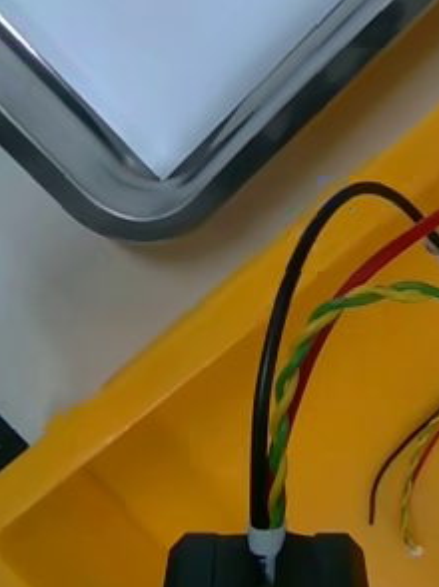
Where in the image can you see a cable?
(280,318)

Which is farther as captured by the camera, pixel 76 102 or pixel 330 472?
pixel 330 472

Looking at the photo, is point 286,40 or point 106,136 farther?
point 106,136

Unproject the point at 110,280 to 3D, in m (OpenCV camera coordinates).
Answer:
(-0.045, -0.006, 0.335)

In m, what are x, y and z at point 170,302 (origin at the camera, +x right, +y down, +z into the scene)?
(-0.020, 0.003, 0.333)

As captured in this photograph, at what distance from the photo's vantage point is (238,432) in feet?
1.127

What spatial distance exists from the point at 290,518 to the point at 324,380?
0.067 meters

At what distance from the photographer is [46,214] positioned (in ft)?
1.082

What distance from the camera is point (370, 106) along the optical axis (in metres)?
0.288

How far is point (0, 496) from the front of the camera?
296mm

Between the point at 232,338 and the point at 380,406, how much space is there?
98mm

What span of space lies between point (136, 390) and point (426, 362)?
11.9cm

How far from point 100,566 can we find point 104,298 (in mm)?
107

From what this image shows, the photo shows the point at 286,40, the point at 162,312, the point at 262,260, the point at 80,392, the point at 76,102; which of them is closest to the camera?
the point at 262,260

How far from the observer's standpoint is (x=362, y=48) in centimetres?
25.0

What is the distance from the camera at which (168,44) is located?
29.0 cm

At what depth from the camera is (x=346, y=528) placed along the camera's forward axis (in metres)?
0.349

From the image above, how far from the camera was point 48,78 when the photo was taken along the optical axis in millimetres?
301
